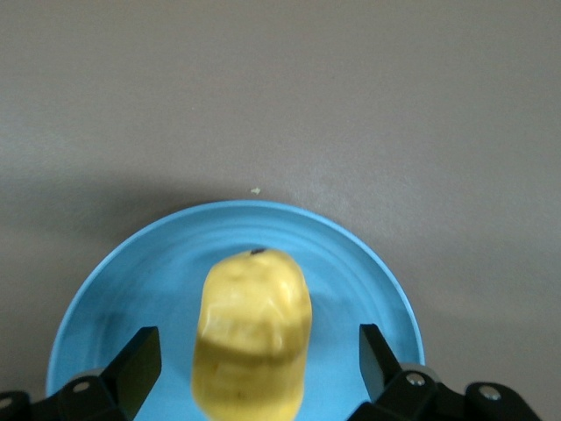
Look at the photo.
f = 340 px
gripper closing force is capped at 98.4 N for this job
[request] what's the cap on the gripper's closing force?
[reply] 98.4 N
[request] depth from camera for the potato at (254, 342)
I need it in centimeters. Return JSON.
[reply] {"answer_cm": 14.9}
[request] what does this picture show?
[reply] a smooth yellow, potato-like object sits on a blue plate on a grey surface, with black gripper fingers on either side.
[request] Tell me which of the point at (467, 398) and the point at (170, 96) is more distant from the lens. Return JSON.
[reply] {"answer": "point at (170, 96)"}
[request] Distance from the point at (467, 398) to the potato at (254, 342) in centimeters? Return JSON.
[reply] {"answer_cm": 8.3}
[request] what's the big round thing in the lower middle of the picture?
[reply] it's a blue plate.
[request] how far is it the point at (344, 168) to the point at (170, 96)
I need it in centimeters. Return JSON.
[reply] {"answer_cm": 10.9}
